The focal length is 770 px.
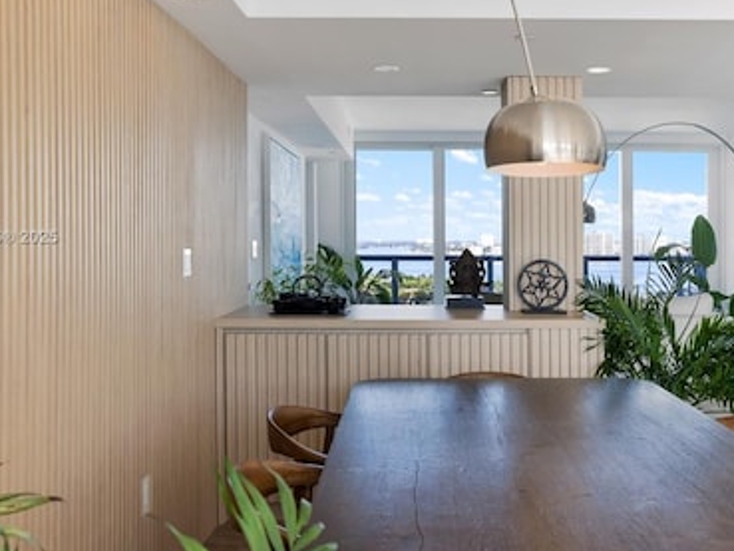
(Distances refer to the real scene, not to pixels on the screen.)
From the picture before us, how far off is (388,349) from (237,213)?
3.81 feet

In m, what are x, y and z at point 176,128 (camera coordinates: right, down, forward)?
(-0.79, -0.61, 3.26)

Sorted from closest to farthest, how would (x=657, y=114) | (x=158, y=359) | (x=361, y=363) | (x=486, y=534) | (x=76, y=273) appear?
(x=486, y=534) → (x=76, y=273) → (x=158, y=359) → (x=361, y=363) → (x=657, y=114)

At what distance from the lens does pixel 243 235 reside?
14.9ft

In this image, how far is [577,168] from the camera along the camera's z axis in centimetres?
237

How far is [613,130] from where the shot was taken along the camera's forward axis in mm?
8445

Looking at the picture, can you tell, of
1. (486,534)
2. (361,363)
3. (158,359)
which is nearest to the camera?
(486,534)

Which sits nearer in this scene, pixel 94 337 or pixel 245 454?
pixel 94 337

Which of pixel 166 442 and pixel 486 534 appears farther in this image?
pixel 166 442

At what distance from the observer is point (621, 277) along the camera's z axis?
28.7 feet

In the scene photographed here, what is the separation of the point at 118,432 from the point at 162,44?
4.84 feet

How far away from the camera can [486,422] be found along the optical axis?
2439 mm

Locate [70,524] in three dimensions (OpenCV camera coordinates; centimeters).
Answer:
(-86, 72, 238)

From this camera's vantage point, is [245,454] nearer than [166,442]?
No

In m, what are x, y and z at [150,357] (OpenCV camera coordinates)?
(-0.82, 0.31, 3.05)

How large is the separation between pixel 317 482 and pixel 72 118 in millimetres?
1280

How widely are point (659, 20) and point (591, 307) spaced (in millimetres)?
1455

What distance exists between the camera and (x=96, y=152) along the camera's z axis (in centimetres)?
251

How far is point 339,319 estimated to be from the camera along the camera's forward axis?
4.05 meters

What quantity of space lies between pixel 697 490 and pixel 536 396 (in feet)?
3.58

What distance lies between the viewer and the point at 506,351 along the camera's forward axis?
12.9 feet

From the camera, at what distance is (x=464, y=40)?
3.36 m

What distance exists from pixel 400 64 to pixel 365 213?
4.97 metres
